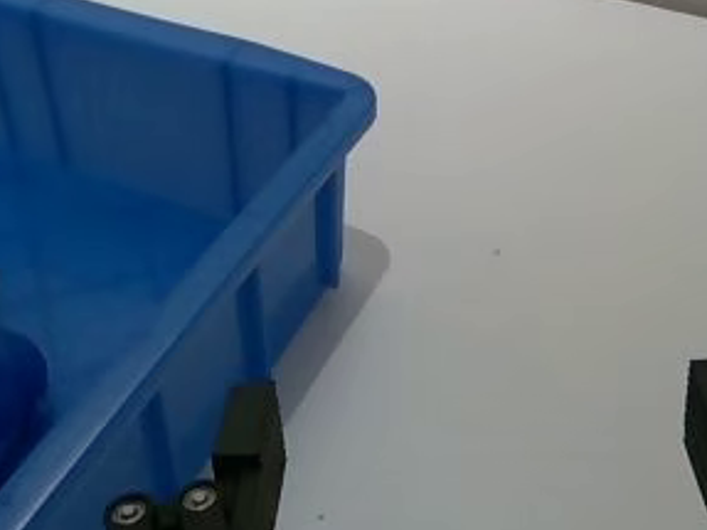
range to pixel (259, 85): 31.0 cm.
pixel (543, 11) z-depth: 47.1 cm.
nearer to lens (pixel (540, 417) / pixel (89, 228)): Pixel (540, 417).
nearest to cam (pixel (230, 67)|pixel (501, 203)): Pixel (230, 67).
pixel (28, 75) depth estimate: 35.1 cm.
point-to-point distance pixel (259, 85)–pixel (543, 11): 21.6 cm.
